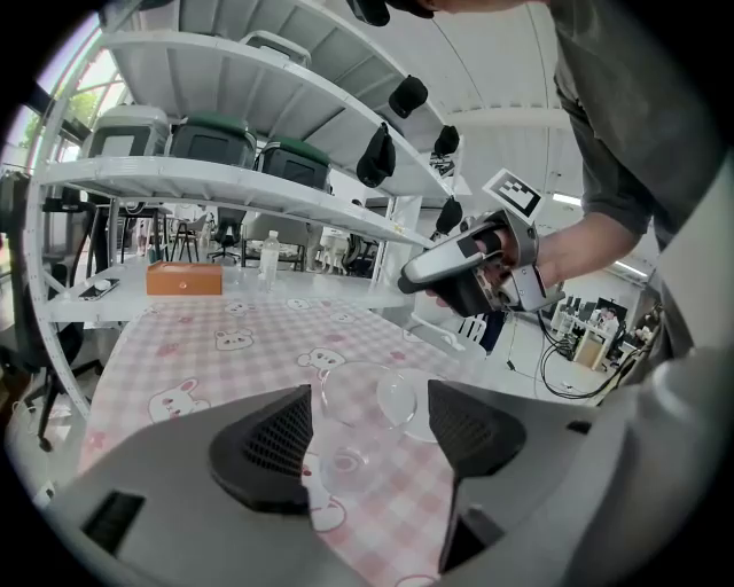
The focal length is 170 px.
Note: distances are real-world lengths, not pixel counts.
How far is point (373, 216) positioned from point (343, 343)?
567mm

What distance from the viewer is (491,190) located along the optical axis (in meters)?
0.144

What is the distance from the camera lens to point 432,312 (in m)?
1.085

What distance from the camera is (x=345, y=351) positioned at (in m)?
0.357

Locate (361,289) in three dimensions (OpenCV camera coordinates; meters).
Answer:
(-0.057, -0.048, 1.108)

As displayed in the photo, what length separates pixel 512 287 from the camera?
5.96 inches

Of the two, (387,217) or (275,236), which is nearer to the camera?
(275,236)

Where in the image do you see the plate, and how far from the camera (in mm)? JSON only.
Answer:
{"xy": [422, 423], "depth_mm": 209}

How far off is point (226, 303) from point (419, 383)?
0.545 meters

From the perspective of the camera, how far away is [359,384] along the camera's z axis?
269 mm

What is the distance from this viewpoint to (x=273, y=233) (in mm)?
547

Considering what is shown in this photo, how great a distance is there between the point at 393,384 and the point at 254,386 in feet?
0.731

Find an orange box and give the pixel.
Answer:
(185, 279)

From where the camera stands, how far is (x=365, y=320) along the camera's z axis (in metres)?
0.540

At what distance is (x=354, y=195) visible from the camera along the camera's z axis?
12.132ft

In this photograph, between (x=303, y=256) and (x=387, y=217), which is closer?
(x=303, y=256)

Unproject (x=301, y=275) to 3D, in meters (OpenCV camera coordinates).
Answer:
(-0.442, -0.135, 1.049)

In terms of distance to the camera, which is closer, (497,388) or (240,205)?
(497,388)

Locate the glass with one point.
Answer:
(365, 402)

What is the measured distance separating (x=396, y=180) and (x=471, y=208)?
3.867 metres
